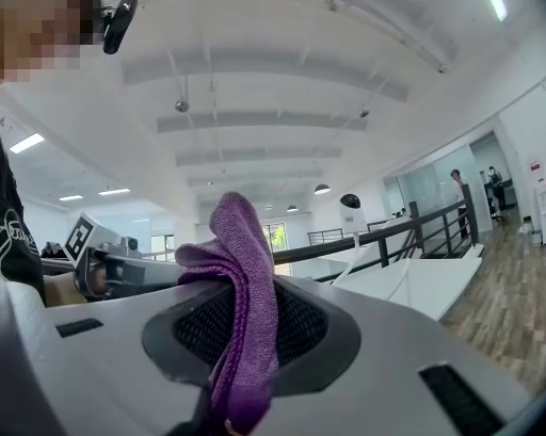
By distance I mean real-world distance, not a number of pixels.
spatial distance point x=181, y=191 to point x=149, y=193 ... 198 centimeters.
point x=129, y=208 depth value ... 446 centimeters.
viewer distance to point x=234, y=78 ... 213 centimeters.
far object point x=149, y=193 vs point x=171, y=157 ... Point x=171, y=157.
